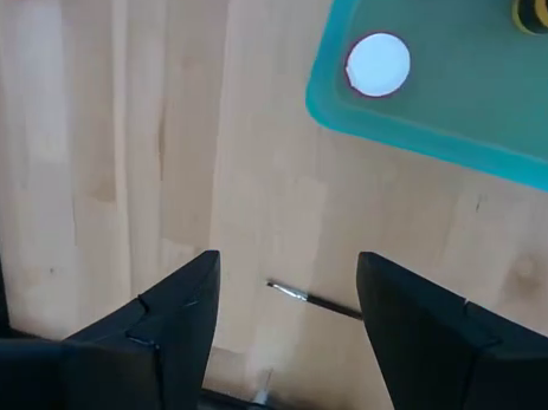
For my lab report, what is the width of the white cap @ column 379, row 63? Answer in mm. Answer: Approximately 27 millimetres
